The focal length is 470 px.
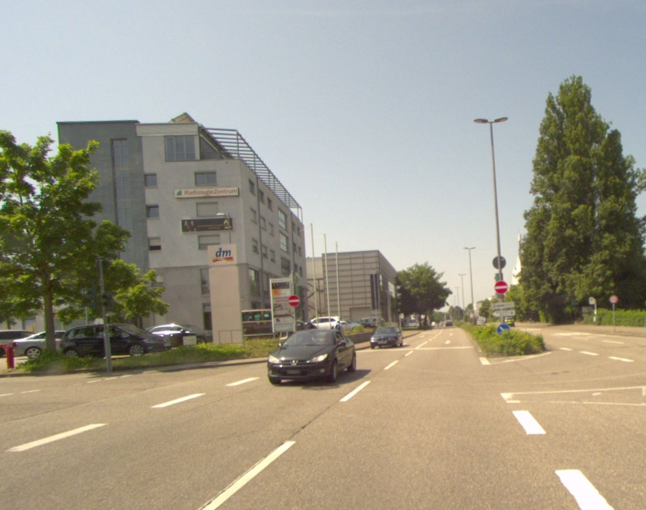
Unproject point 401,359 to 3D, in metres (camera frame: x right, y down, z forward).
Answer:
(3.33, 4.34, 18.99)

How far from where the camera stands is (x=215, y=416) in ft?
29.2

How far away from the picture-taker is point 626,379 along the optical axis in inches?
391

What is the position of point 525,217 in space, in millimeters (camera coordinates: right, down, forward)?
(27113, -5299, 59126)

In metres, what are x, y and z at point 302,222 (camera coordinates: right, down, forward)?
(-2.04, -4.43, 72.22)

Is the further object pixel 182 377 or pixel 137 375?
pixel 137 375

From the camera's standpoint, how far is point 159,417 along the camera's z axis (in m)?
9.31

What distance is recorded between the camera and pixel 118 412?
403 inches

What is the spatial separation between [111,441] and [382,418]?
4.00 meters

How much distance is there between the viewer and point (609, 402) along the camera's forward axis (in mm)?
7480

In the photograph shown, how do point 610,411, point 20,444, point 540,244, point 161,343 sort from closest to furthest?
point 610,411 < point 20,444 < point 161,343 < point 540,244

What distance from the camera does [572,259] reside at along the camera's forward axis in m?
52.8

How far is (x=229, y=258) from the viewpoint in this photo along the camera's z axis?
80.6ft

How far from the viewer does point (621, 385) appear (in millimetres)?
9139

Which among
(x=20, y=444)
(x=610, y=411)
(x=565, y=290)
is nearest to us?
(x=610, y=411)

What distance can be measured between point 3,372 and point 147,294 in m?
12.5

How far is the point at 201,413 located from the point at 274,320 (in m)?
17.0

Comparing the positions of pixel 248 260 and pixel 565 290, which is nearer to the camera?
pixel 248 260

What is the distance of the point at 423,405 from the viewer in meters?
8.45

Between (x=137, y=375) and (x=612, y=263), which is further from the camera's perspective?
(x=612, y=263)

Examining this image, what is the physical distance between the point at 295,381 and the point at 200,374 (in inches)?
278

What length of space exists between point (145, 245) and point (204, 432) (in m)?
41.9

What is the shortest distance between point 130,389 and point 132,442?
7.40 meters
